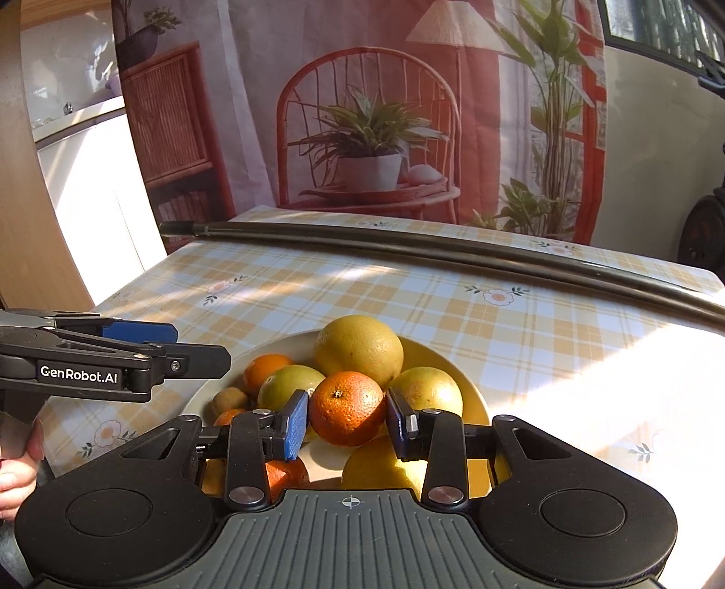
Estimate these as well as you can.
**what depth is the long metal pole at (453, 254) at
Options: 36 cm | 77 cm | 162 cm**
36 cm

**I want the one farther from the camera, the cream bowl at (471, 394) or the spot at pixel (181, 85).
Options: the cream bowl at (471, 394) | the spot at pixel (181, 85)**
the spot at pixel (181, 85)

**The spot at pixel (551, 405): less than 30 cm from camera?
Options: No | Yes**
Yes

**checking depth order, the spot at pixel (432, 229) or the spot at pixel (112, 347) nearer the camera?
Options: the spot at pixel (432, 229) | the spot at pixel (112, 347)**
the spot at pixel (112, 347)

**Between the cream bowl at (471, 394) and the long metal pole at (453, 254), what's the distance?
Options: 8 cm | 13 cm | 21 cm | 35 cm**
21 cm

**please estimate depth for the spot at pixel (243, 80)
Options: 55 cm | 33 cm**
55 cm

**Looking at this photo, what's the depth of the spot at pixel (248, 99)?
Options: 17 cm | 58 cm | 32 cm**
58 cm

